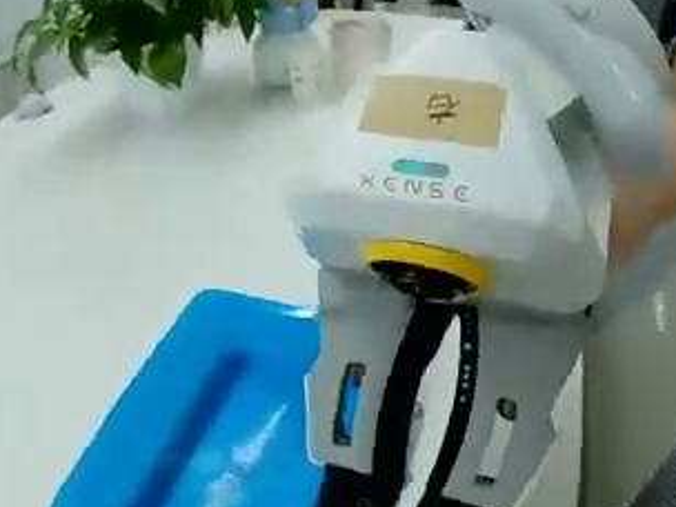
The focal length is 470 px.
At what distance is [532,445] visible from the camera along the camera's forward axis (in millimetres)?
120

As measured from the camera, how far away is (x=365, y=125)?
83 mm

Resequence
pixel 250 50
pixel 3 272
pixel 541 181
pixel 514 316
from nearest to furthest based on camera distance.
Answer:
pixel 541 181 < pixel 514 316 < pixel 3 272 < pixel 250 50

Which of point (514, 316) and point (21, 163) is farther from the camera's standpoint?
point (21, 163)

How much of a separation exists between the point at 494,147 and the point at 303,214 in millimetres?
36

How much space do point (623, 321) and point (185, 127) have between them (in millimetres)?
595

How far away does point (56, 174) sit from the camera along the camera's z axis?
567 mm

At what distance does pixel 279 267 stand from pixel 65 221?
276 millimetres

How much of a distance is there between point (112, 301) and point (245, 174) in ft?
0.71

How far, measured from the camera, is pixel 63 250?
42.1 cm

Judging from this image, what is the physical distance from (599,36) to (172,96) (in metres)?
0.72

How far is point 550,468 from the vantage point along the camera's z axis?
23.3 centimetres

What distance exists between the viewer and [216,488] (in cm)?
22.8

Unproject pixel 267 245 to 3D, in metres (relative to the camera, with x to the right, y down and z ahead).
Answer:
(-0.061, -0.008, 0.406)

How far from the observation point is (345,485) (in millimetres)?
137

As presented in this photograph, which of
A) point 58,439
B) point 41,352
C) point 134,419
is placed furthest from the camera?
point 41,352

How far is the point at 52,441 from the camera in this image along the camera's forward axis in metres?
0.25

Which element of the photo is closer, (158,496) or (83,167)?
(158,496)

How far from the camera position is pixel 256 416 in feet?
0.87

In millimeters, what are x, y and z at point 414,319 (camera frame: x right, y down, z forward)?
(23, 20, 140)

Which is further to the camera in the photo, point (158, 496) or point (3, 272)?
point (3, 272)

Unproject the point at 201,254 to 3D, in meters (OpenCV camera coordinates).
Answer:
(-0.119, -0.002, 0.400)

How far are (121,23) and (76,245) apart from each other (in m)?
0.32
